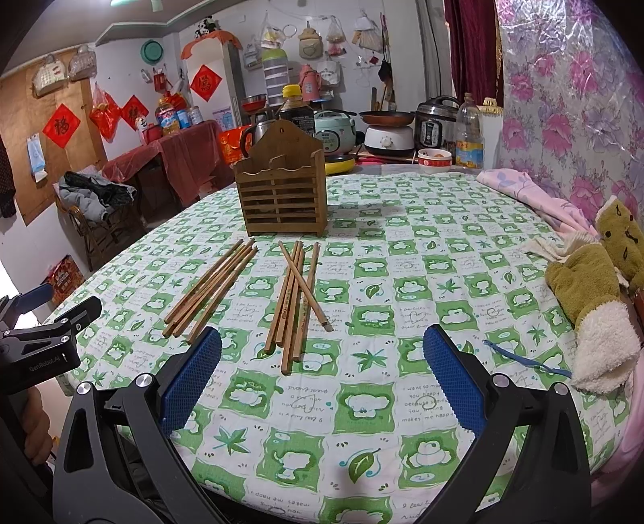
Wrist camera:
- Pixel (336, 82) is less than 920 mm from camera, true? Reply YES or NO.
= NO.
- Let me know the depth of pixel (228, 295). Give it in millimeters. A rough figure will do.
= 299
- Tell me which of pixel (248, 53) and pixel (223, 282) sits nearer to the lens.
= pixel (223, 282)
- is pixel (257, 395) more distant from the lens than pixel (215, 78)
Reply YES or NO.
= NO.
- Roughly how far is pixel (228, 295) from pixel (215, 78) in the actual scene in millimeters? A rough figure will do.
= 2682
- dist pixel (223, 282) to pixel (336, 82) in millimeters? A rough figure will do.
= 2449
- How far back from the lens is pixel (447, 194) in millimeters? A rough figure will do.
= 536
